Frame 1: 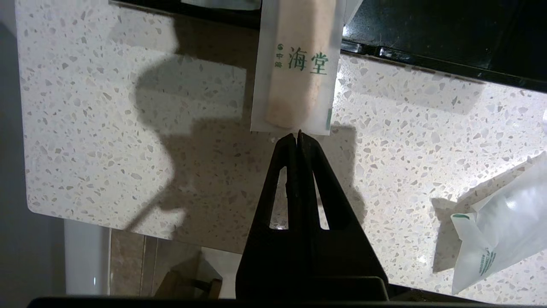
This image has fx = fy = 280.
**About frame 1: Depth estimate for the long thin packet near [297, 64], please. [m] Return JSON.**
{"answer_m": 0.116}

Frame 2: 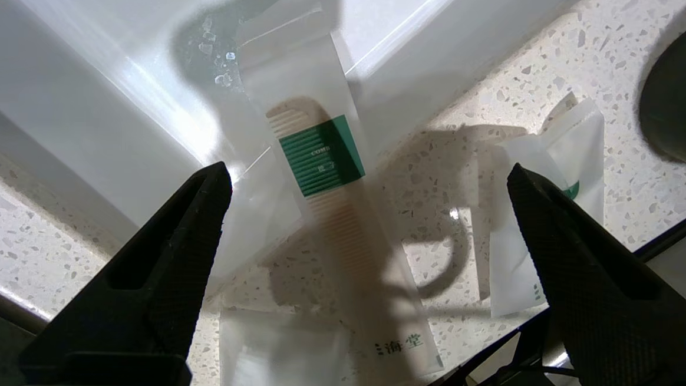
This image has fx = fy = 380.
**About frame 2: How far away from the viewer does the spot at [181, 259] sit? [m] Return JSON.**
{"answer_m": 0.088}

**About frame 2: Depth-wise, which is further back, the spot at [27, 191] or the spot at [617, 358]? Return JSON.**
{"answer": "spot at [27, 191]"}

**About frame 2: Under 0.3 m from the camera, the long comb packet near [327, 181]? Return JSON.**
{"answer": true}

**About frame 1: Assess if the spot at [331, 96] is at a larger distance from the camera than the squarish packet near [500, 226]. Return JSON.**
{"answer": false}

